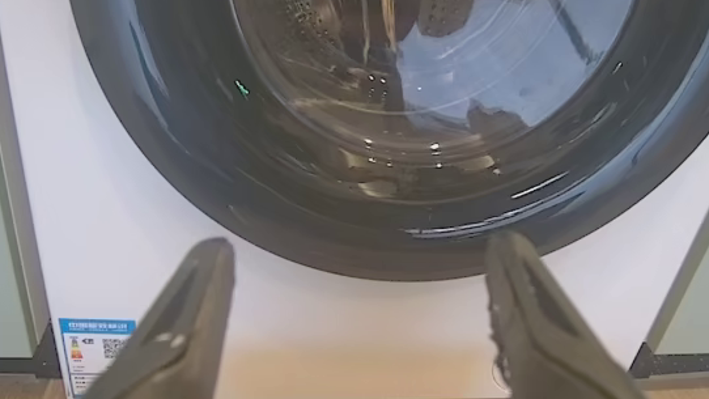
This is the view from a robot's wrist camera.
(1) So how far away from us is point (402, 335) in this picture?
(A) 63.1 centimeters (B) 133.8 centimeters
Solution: A
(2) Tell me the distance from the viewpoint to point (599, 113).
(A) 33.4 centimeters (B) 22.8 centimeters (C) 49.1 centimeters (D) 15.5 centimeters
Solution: C
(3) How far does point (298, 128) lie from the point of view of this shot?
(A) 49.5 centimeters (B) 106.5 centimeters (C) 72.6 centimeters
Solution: A
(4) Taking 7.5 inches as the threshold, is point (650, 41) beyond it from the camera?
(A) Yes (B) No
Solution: A
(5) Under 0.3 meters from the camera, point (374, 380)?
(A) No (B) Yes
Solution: A
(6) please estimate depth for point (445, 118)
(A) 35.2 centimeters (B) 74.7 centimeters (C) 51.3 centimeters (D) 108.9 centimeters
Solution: C
